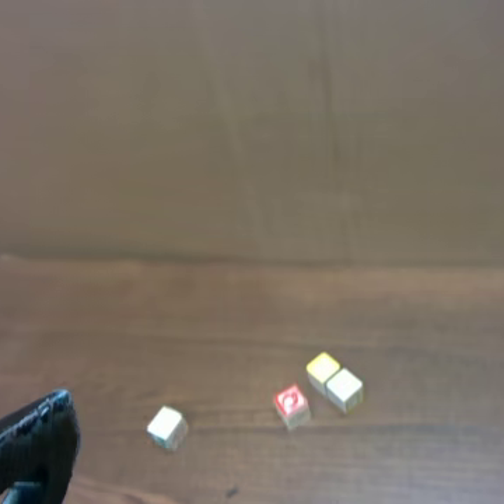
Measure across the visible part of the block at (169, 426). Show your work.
Real size: about 4.0 cm
Edge pixels: (156, 443), (180, 414)
Size in pixels = sqrt((180 - 156)^2 + (443 - 414)^2) = 38 px
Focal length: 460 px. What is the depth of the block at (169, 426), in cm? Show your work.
Distance from the camera = focal length * real size / size in pixels = 460 * 4.0 / 38 = 48.4 cm
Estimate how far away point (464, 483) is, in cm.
43.3
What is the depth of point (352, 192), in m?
0.634
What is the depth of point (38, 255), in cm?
92.7
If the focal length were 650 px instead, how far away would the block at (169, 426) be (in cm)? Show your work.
Distance from the camera = focal length * real size / size in pixels = 650 * 4.0 / 38 = 68.4 cm
